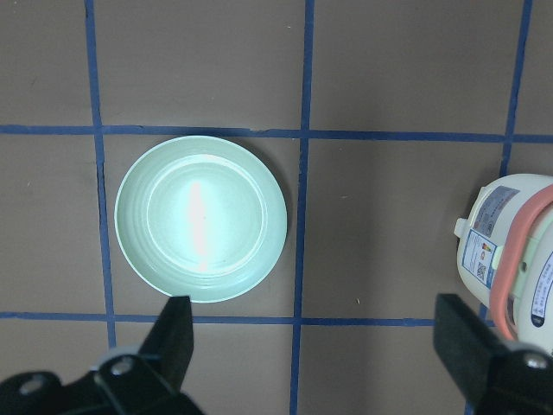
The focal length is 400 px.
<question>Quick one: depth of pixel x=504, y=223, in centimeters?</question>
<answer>38.7 cm</answer>
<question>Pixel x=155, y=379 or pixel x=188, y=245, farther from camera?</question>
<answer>pixel x=188, y=245</answer>
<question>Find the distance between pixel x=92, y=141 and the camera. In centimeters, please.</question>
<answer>46.9 cm</answer>
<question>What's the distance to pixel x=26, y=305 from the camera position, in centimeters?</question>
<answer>49.7 cm</answer>
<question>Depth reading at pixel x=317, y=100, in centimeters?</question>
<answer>46.5 cm</answer>
